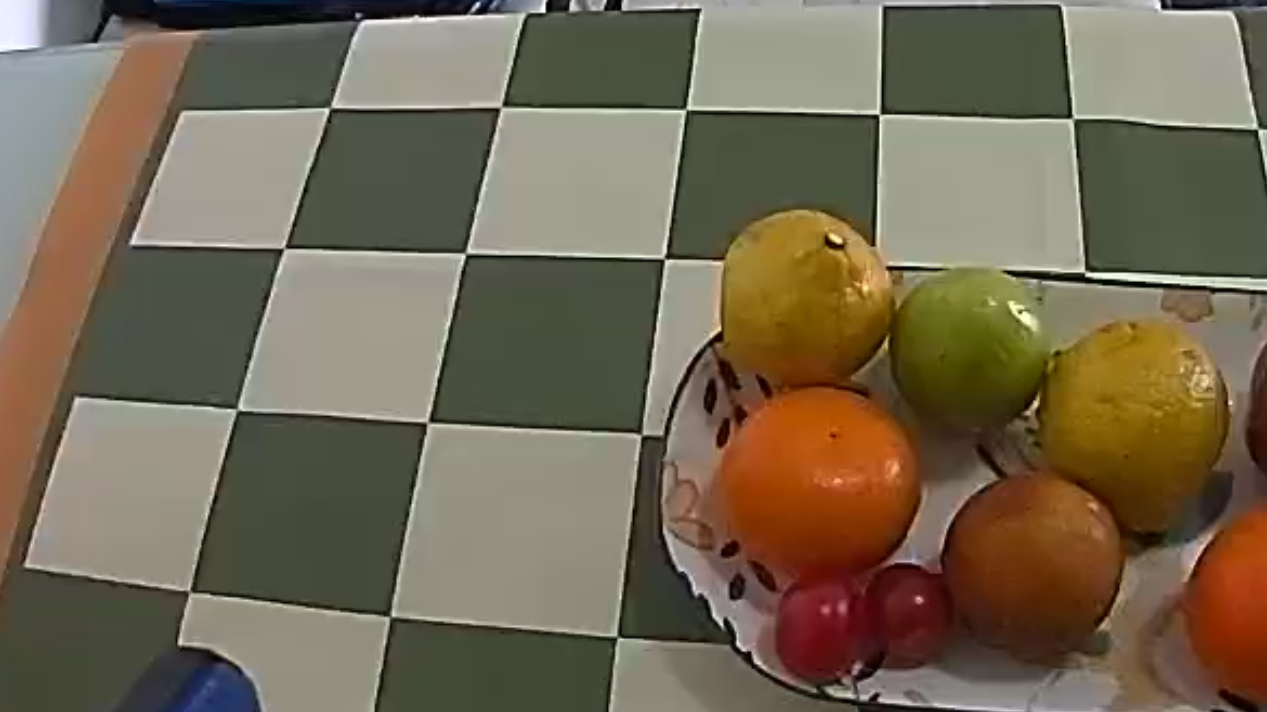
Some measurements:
Query: If the right half of the photo were blacked out, could you still see the brown fruit seen at (1027, 552)?
a: no
b: yes
Result: a
Query: Which side of the image is free of the brown fruit seen at (1027, 552), left or right?
a: left
b: right
Result: a
